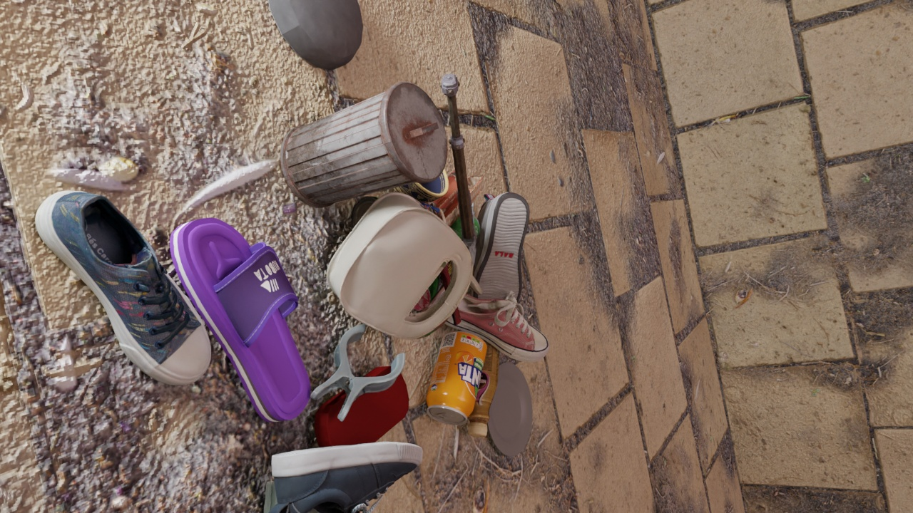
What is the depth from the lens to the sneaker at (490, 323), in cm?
115.3
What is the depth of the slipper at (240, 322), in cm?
77.0
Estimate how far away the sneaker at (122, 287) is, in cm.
66.2
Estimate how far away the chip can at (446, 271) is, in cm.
110.5
